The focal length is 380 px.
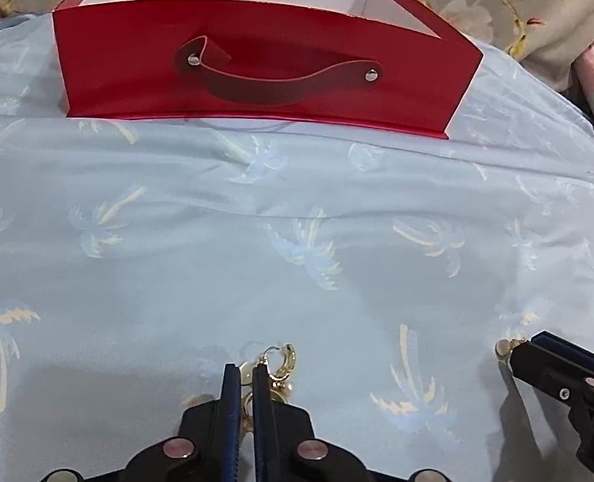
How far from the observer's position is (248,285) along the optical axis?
16.7 cm

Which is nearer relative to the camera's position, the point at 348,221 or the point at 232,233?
the point at 232,233

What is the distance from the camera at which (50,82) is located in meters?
0.275

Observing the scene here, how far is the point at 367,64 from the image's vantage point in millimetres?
257

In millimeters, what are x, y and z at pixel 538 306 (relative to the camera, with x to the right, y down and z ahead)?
(154, 37, 201)

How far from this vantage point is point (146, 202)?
0.189 meters

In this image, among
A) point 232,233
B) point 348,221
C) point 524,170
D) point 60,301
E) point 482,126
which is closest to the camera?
point 60,301

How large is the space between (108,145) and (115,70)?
0.198 ft

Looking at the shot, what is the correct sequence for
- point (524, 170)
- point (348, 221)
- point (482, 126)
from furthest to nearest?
1. point (482, 126)
2. point (524, 170)
3. point (348, 221)

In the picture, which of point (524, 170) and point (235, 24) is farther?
point (524, 170)

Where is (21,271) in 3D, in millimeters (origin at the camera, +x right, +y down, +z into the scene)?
(-128, 12, 143)

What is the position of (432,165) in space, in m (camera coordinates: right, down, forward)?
(0.102, -0.057, 0.269)

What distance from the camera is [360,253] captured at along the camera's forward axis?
195 millimetres

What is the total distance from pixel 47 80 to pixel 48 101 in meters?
0.048

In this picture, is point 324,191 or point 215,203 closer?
point 215,203

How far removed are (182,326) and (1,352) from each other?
0.080 metres

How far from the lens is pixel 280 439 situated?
0.254ft

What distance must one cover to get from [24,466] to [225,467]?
3.53 inches

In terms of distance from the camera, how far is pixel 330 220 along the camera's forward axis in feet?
0.679

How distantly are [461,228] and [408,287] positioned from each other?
74 mm

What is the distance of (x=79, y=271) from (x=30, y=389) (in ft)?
0.197

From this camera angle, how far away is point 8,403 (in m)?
0.103

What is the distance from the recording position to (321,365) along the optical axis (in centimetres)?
14.7
